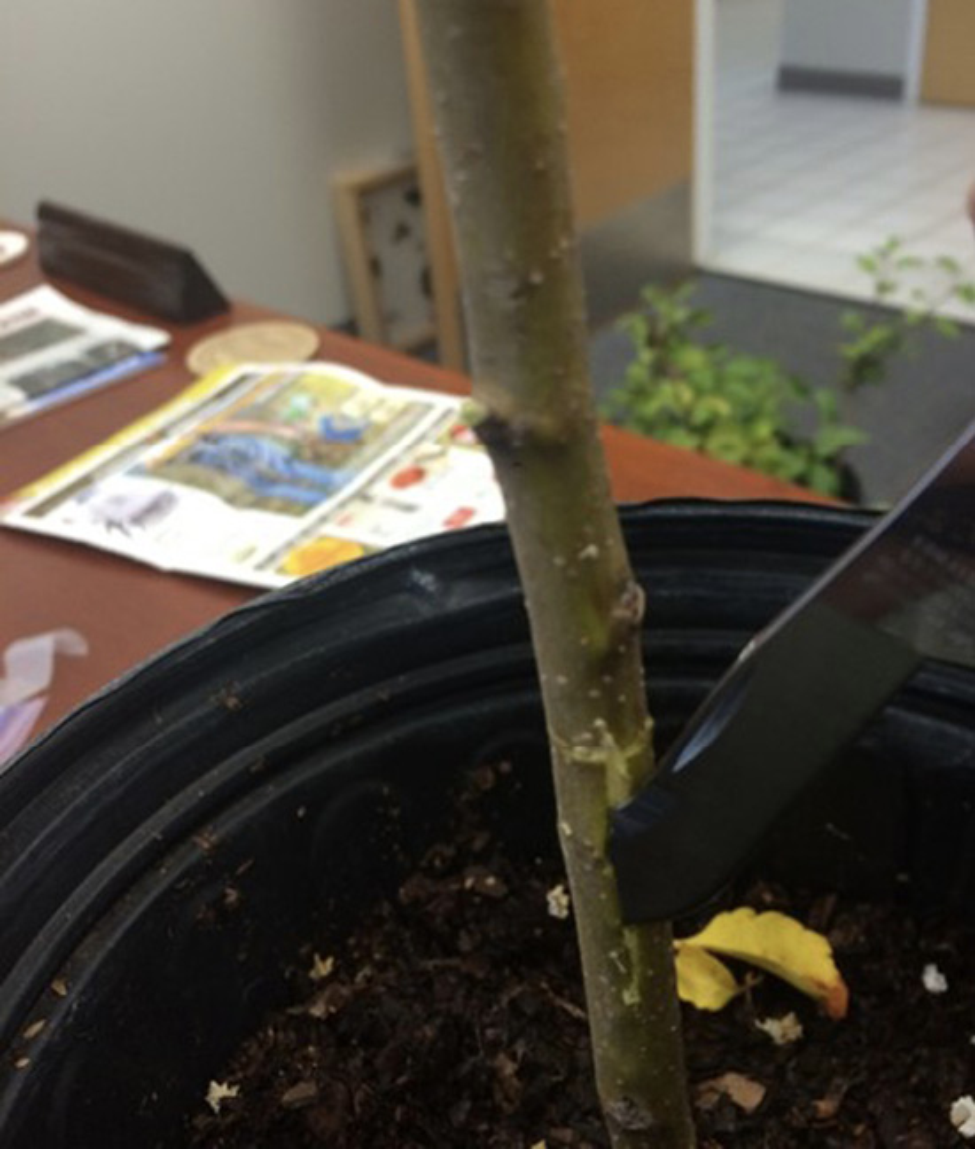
Seen from the camera, which is farther off, the green leafy plant near column 724, row 398 or the brown circular object on table near column 254, row 346?

The green leafy plant

Distance from camera: which is greater, the surface at column 52, row 169 or the surface at column 305, row 814?

The surface at column 52, row 169

what is distance of the surface at column 490, row 816 to the camera

97 cm

I want to know how far the brown circular object on table near column 254, row 346 is from the green leafy plant near column 724, row 398.

51 cm

Tell me the distance between the surface at column 305, row 814 and the surface at column 52, row 169.

164 cm

